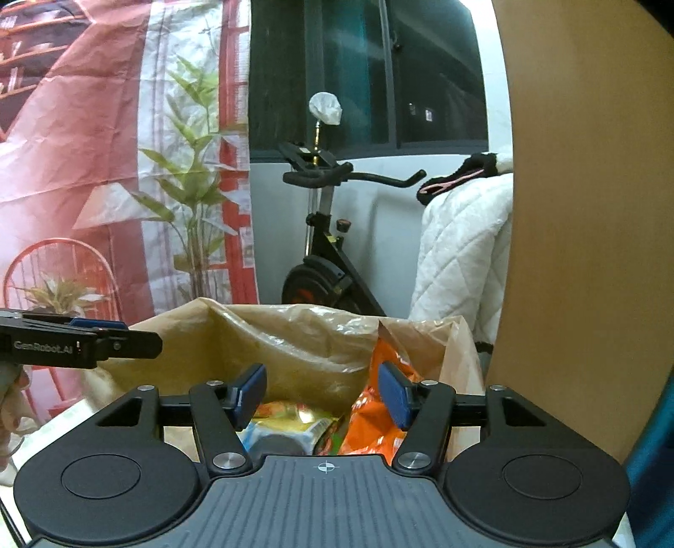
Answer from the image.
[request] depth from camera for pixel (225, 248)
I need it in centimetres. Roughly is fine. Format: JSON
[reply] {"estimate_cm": 104}
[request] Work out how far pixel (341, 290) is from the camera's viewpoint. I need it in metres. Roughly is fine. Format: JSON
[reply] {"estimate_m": 1.14}
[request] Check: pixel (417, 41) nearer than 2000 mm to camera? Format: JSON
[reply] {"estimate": true}
